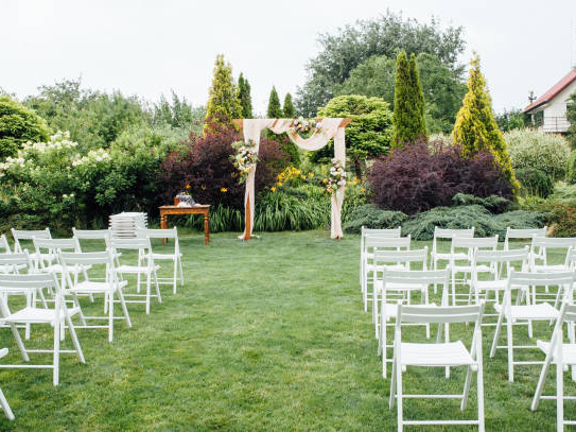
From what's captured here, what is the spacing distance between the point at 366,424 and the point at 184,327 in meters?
2.80

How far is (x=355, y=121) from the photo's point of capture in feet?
78.3

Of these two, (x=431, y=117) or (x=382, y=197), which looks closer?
(x=382, y=197)

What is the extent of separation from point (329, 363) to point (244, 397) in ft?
3.15

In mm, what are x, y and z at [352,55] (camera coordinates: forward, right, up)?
(37346, 4611, 11421)

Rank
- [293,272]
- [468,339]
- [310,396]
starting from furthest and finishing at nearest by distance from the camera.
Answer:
1. [293,272]
2. [468,339]
3. [310,396]

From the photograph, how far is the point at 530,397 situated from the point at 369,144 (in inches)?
798

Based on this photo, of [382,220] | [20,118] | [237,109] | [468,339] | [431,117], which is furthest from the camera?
[431,117]

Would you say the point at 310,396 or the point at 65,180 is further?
the point at 65,180

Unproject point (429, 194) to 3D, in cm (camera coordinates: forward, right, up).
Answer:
(1386, 373, 56)

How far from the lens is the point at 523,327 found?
18.4ft

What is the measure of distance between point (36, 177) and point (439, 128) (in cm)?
2286

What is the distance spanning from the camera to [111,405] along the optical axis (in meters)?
3.68

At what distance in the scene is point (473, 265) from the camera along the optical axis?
536cm

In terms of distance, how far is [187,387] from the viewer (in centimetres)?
400

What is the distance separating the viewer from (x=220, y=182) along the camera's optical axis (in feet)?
48.5

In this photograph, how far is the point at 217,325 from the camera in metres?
5.72

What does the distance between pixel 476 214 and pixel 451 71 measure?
27106mm

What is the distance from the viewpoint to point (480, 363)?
10.6ft

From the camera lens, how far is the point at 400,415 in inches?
124

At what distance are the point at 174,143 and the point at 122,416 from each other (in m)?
13.1

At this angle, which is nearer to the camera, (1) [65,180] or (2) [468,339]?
(2) [468,339]

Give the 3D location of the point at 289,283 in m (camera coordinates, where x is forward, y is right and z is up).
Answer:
(7.86, 0.02, -1.02)
